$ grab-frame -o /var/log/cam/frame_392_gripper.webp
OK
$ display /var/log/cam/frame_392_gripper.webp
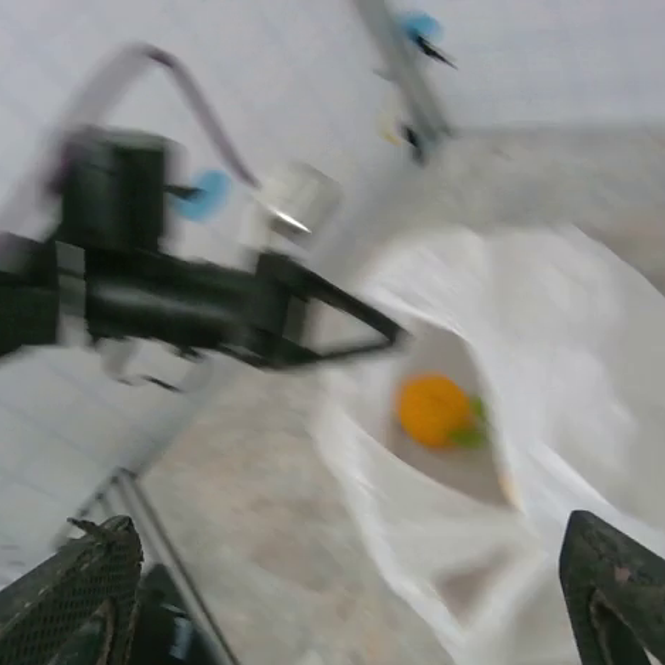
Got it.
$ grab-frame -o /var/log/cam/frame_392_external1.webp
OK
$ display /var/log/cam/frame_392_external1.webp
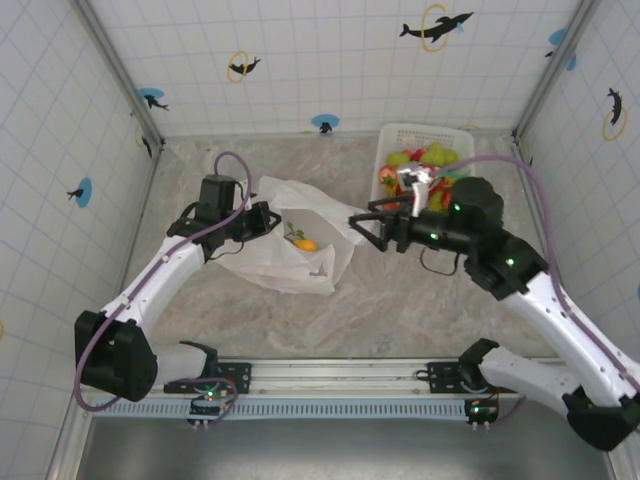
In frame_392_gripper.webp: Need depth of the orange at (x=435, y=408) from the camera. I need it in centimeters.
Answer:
48.6 cm
